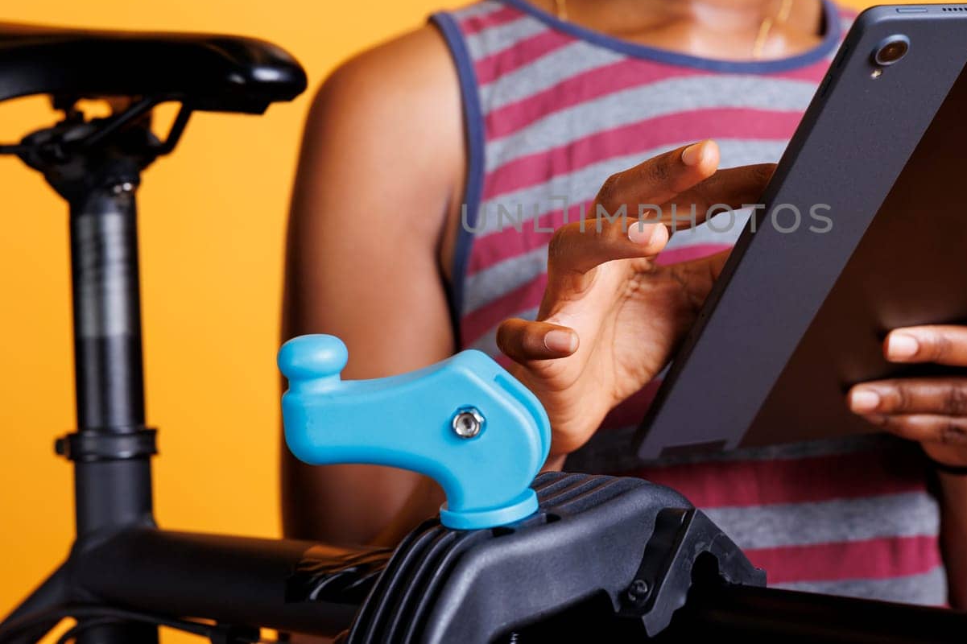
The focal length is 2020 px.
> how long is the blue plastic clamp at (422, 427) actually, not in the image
roughly 10 centimetres
